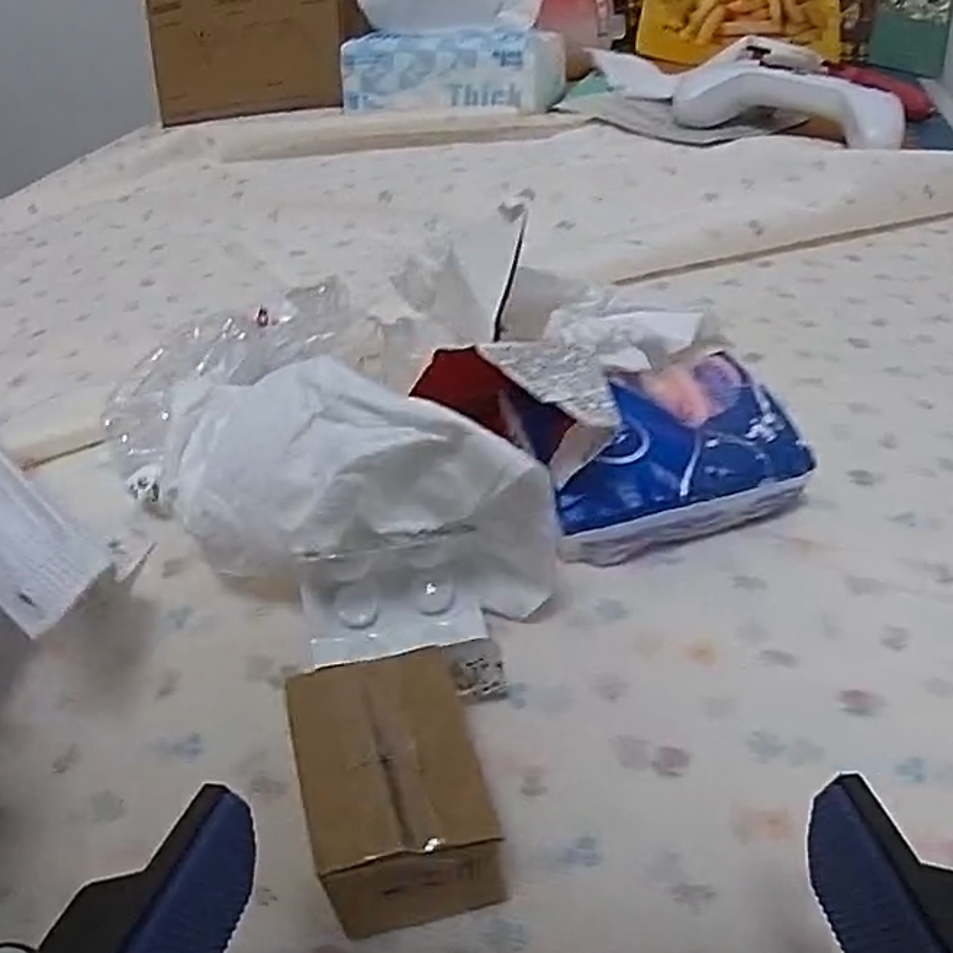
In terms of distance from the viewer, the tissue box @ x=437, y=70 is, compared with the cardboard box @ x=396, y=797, farther.
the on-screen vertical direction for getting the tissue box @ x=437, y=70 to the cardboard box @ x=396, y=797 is down
